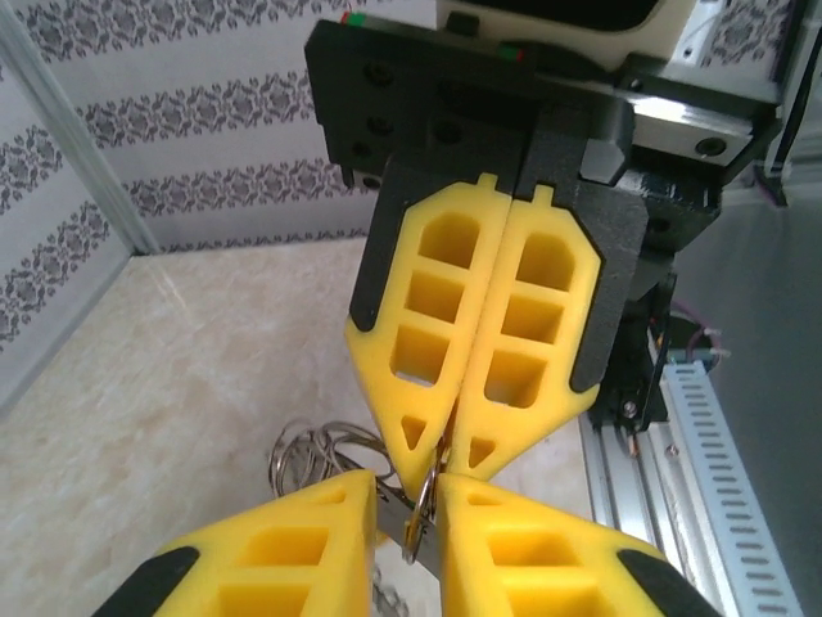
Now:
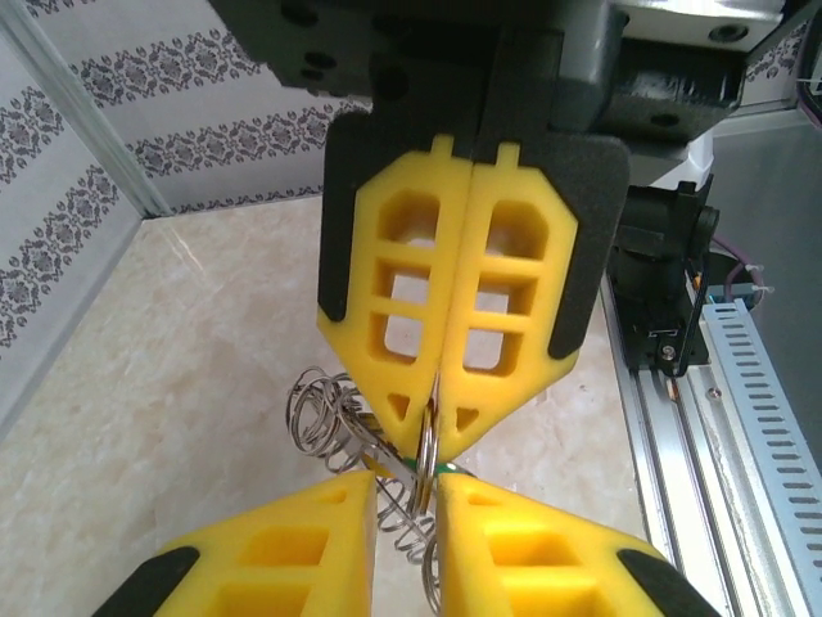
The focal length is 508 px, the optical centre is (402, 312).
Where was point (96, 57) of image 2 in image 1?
[102, 102]
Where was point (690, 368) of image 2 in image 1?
[651, 425]
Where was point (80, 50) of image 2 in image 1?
[87, 95]
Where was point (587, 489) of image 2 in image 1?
hidden
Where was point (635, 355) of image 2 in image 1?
[598, 411]
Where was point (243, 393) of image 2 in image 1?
[213, 432]
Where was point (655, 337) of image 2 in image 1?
[618, 394]
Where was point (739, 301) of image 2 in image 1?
[698, 363]
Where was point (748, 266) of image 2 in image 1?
[706, 330]
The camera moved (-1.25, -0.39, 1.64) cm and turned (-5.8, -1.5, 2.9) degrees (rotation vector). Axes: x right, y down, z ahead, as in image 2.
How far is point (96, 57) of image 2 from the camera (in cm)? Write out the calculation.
Match in image 1: (102, 102)
Lens distortion: small
With the camera's turn undone = (102, 102) rotated by (5.8, 1.5, -2.9) degrees = (94, 59)
Shift in x = 94 − 96 = -2 px, too small to triangulate
Depth ≈ 72.7 cm
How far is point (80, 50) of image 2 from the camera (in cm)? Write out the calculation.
Match in image 1: (87, 95)
Lens distortion: small
With the camera's turn undone = (87, 95) rotated by (5.8, 1.5, -2.9) degrees = (78, 52)
Shift in x = 78 − 80 = -2 px, too small to triangulate
Depth ≈ 72.1 cm
